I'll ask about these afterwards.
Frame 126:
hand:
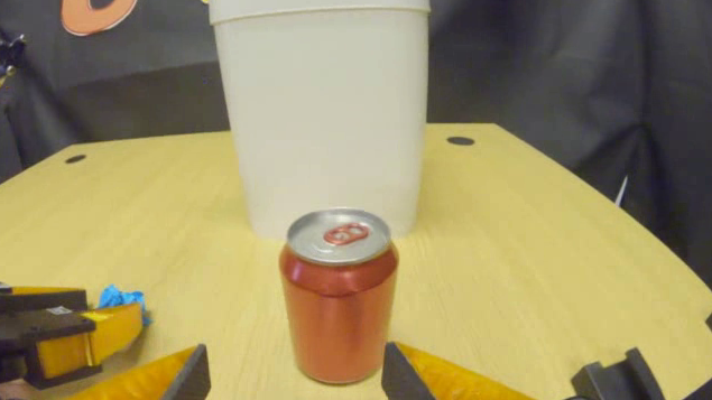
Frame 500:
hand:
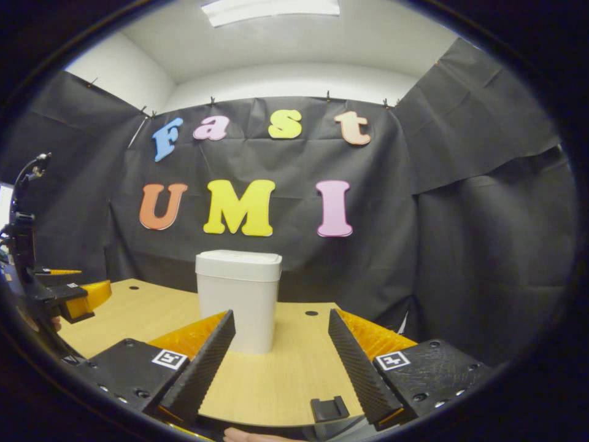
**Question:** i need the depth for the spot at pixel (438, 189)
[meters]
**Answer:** ~0.677 meters

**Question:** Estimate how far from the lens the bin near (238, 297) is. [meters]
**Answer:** ~0.395 meters

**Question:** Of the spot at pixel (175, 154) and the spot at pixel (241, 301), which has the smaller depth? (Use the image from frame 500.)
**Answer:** the spot at pixel (241, 301)

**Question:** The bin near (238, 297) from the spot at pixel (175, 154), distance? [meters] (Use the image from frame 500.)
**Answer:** ~1.067 meters

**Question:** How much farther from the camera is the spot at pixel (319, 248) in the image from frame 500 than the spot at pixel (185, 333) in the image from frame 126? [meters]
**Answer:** 0.656 meters

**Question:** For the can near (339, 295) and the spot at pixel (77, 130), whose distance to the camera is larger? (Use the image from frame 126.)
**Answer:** the spot at pixel (77, 130)

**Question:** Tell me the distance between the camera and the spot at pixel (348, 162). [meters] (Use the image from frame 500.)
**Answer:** ~0.964 meters

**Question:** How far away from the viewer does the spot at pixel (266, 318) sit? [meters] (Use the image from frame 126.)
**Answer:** ~0.273 meters

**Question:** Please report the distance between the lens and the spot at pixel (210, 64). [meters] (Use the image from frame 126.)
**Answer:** ~0.730 meters

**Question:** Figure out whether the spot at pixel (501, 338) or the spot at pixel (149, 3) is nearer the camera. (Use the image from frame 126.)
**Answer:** the spot at pixel (501, 338)

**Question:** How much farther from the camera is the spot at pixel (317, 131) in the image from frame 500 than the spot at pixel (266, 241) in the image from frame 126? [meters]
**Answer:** 0.635 meters

